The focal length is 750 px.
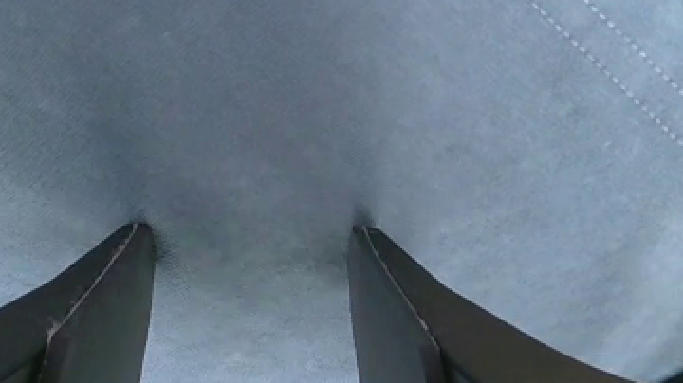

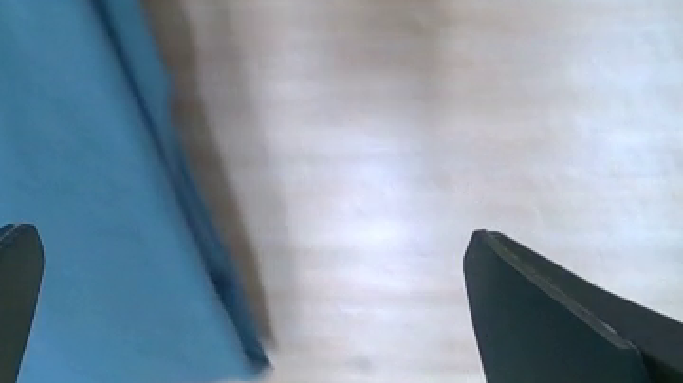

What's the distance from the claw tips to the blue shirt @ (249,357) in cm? 13 cm
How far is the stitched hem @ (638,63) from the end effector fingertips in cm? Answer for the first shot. 8 cm
